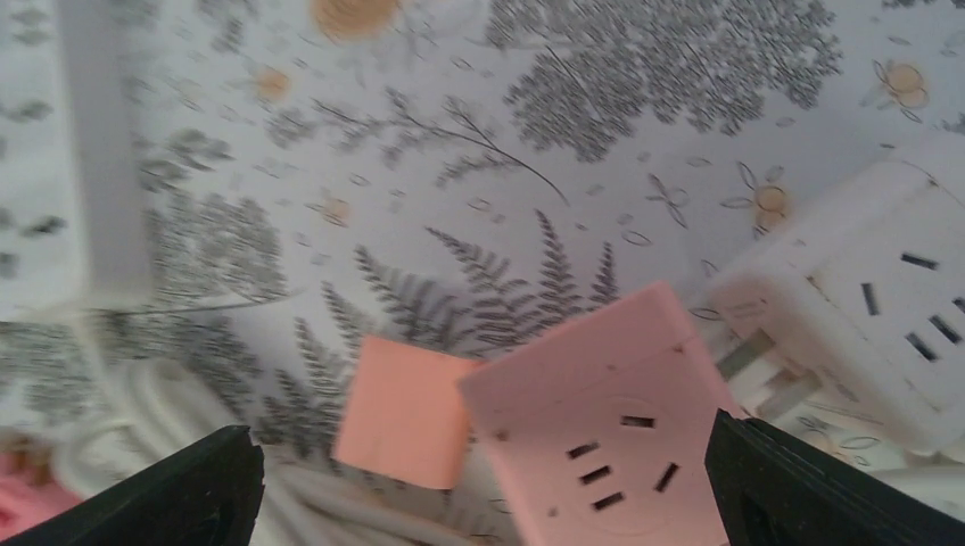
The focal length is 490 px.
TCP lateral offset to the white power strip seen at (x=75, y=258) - 15.6cm left
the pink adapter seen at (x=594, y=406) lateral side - right
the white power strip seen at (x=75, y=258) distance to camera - 17.9cm
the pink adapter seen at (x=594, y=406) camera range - 11.5cm
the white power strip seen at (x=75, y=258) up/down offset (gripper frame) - 0.1cm up
